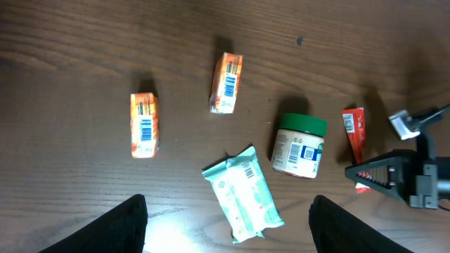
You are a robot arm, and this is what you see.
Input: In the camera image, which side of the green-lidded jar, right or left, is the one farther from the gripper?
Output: Right.
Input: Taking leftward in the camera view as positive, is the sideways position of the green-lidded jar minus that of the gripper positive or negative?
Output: Negative.
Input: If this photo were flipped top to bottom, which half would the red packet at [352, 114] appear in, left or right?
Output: Right.
